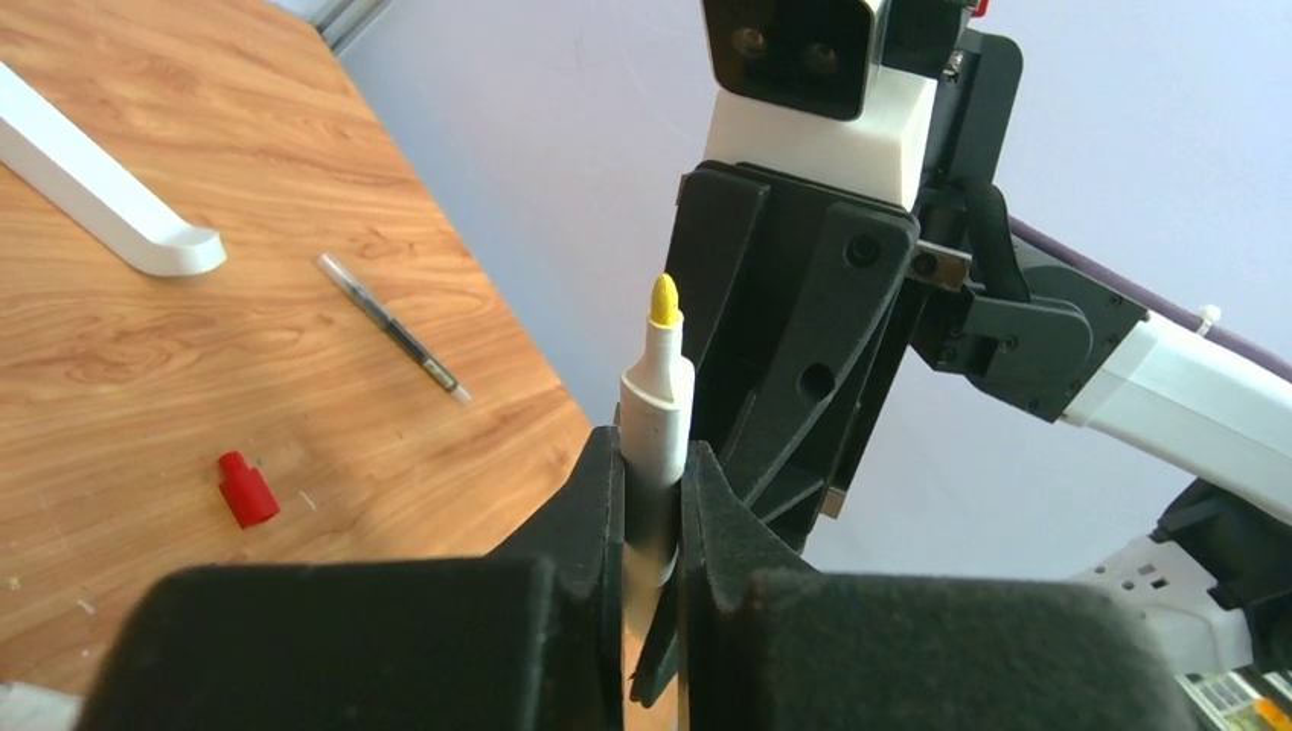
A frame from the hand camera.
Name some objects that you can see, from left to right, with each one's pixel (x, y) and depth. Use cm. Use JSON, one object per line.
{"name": "white plastic strip", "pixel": [38, 142], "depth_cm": 28.8}
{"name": "red cap", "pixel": [250, 500], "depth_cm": 28.5}
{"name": "clear pen", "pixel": [331, 267], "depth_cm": 44.3}

